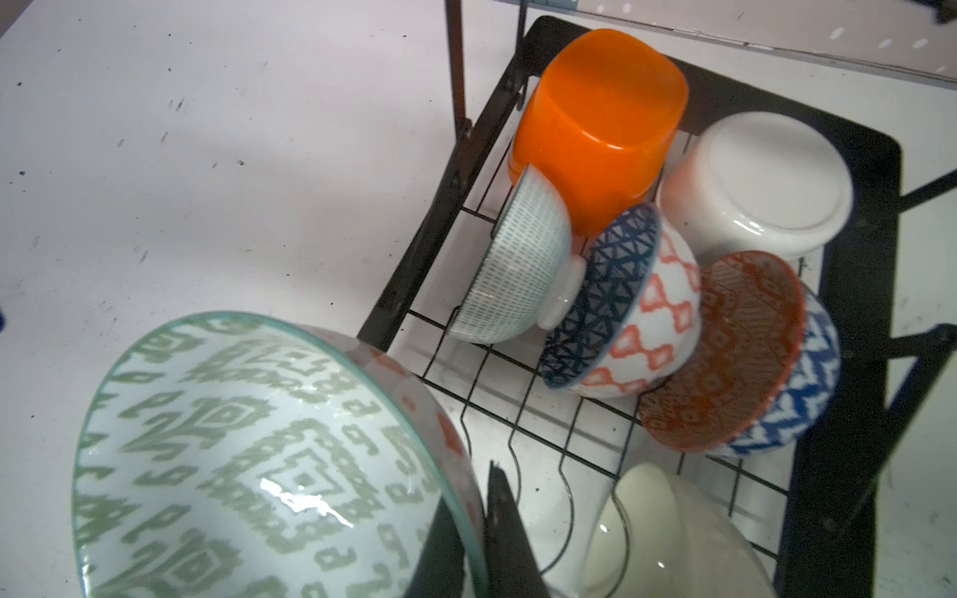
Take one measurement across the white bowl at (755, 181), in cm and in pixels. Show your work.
Real size ≈ 10.0 cm
Edge pixels: (709, 126), (804, 256)
Apparent size = √((804 - 709)² + (256 - 126)²) = 161 px
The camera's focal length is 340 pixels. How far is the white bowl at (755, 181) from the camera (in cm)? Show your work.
Depth = focal length × real size / apparent size = 340 × 10.0 / 161 = 21.1 cm
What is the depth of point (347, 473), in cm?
11.4
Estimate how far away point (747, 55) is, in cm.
35.7
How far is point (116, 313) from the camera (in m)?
0.27
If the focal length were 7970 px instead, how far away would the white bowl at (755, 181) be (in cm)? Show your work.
Depth = focal length × real size / apparent size = 7970 × 10.0 / 161 = 495.0 cm
